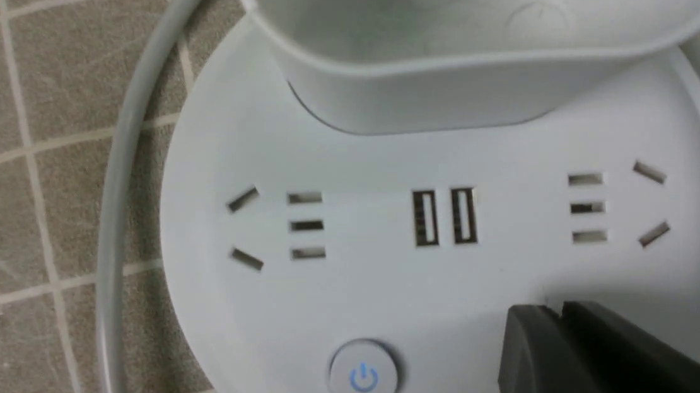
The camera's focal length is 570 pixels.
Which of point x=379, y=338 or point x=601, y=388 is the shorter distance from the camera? That would be point x=601, y=388.
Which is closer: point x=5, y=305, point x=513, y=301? The closer one is point x=513, y=301.
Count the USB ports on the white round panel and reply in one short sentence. There are two USB ports.
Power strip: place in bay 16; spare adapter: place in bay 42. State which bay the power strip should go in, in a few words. Bay 16
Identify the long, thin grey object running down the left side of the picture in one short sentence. It is a grey cable.
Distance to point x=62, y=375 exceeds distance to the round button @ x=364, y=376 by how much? Estimated 0.028 meters.
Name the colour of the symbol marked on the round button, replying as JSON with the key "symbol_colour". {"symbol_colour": "blue"}
